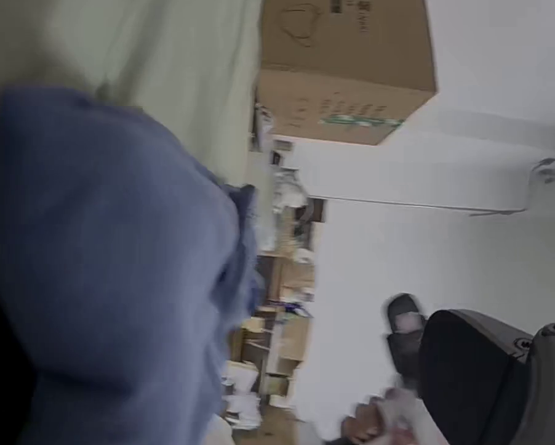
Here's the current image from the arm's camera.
(1) Looking at this photo, is the spot at pixel column 530, row 150 or the spot at pixel column 447, row 241 farther from where the picture was taken?
Solution: spot at pixel column 447, row 241
(2) Looking at this photo, is the spot at pixel column 367, row 198 or the spot at pixel column 292, row 187 farther from where the picture was taken?
Solution: spot at pixel column 367, row 198
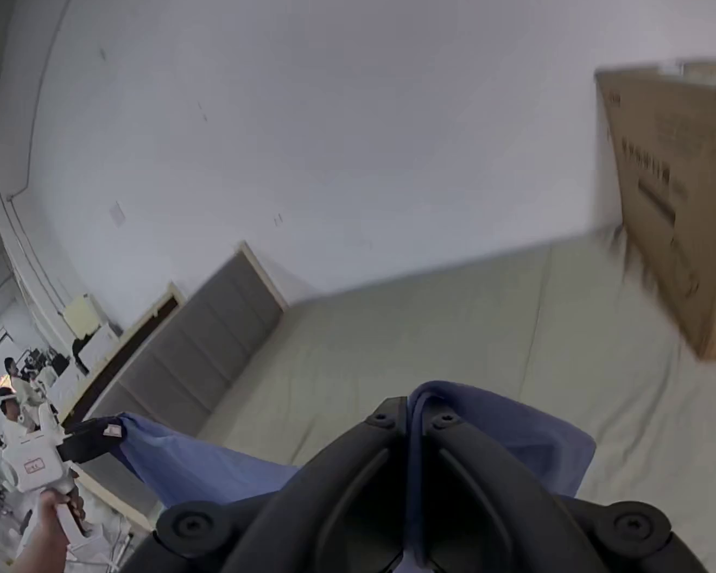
(3) Looking at this photo, is the spot at pixel column 431, row 363 or the spot at pixel column 201, row 304 farther from where the picture was taken?
Solution: spot at pixel column 201, row 304
(4) Looking at this photo, is the spot at pixel column 208, row 197 or the spot at pixel column 342, row 102 farther from where the picture was taken?
Solution: spot at pixel column 208, row 197
